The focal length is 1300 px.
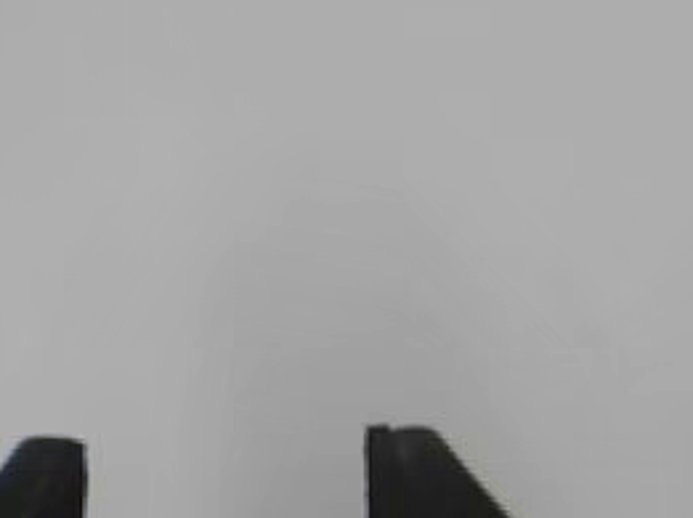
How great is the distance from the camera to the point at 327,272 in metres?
0.422

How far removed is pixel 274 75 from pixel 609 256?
134 millimetres

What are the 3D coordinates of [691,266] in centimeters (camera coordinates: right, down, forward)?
(11.0, 0.3, 43.0)

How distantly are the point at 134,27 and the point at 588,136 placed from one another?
16.9cm

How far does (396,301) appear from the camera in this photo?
1.369 ft

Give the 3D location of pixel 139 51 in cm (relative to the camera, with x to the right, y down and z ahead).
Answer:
(-7.6, -7.6, 47.3)

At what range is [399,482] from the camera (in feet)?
0.349

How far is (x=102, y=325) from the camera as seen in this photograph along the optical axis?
0.407 metres

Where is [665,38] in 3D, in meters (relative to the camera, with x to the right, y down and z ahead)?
(0.115, -0.080, 0.488)

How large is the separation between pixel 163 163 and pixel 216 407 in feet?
0.318

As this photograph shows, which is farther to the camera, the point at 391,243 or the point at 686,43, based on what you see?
the point at 686,43

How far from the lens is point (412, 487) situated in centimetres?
10.5

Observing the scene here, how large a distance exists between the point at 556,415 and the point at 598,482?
23 mm

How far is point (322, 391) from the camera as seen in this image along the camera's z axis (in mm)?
398

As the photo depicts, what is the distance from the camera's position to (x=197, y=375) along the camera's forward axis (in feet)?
1.306

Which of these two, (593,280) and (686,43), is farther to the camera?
(686,43)

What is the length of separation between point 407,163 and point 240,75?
0.071 meters

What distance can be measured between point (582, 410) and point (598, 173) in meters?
0.092

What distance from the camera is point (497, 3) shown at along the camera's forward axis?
495mm

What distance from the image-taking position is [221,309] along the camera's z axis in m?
0.412
